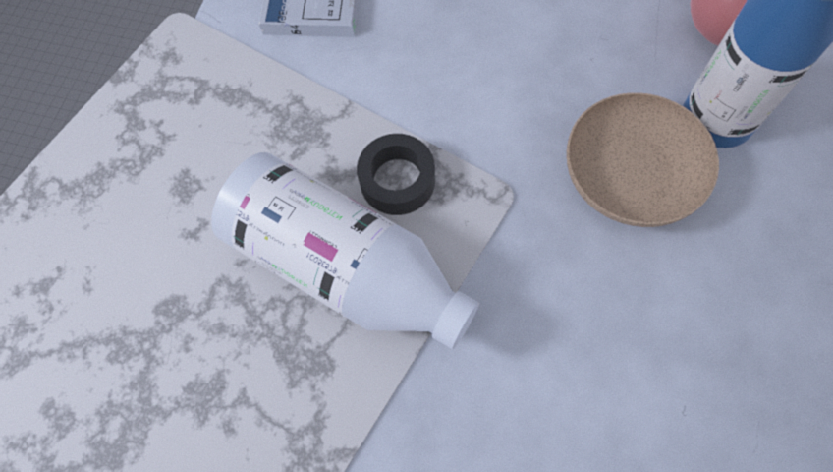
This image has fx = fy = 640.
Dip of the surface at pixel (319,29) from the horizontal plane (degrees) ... 89°
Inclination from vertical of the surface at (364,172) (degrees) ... 90°
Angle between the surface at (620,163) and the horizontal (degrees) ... 0°
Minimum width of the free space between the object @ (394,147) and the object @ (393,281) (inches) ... 0.6 inches
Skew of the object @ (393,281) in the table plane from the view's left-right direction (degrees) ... 32°
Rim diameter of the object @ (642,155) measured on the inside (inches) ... 3.6 inches
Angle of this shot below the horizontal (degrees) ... 68°
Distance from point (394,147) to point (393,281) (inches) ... 4.4 inches
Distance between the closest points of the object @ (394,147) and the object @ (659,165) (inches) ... 3.3 inches
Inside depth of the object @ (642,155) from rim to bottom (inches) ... 0.8 inches
